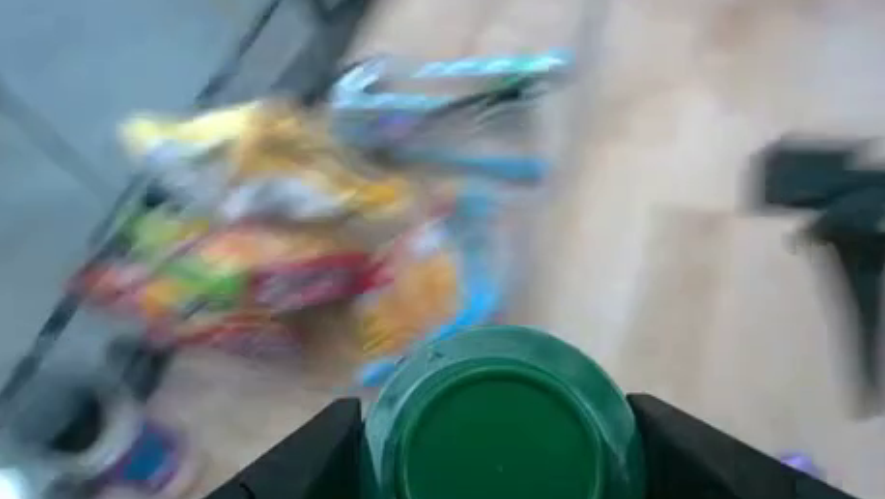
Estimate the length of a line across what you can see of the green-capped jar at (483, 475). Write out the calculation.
Actual span ~ 4.0 cm
Edge pixels: (360, 475), (644, 475)
Span in pixels = 644 - 360 = 284 px
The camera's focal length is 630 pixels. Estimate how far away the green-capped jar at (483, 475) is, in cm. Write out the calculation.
Distance = focal length * actual span / span in pixels = 630 * 4.0 / 284 = 8.9 cm
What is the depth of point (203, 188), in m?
0.370
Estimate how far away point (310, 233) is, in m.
0.392
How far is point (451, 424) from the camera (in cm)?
8.5
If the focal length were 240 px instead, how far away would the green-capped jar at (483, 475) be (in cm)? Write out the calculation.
Distance = focal length * actual span / span in pixels = 240 * 4.0 / 284 = 3.4 cm
